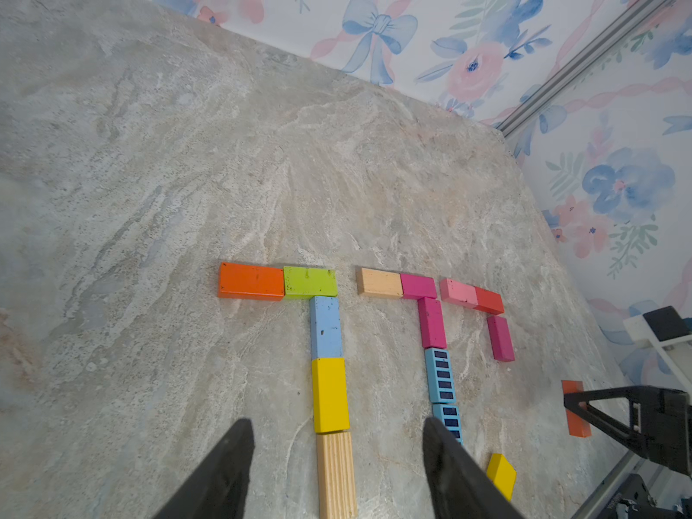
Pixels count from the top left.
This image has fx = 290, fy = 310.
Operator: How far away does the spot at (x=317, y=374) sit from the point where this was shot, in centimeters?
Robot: 27.6
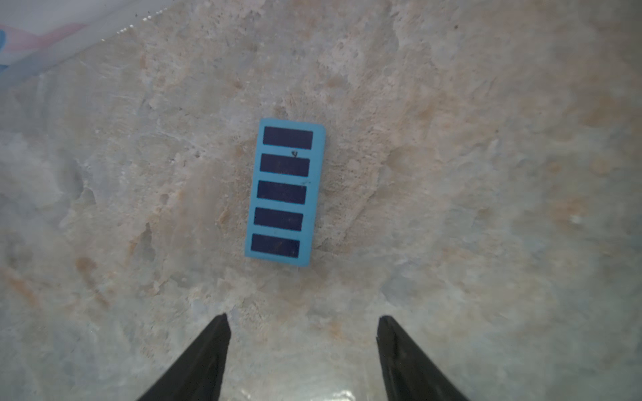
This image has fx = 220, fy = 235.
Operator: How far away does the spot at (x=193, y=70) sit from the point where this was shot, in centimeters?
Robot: 11.8
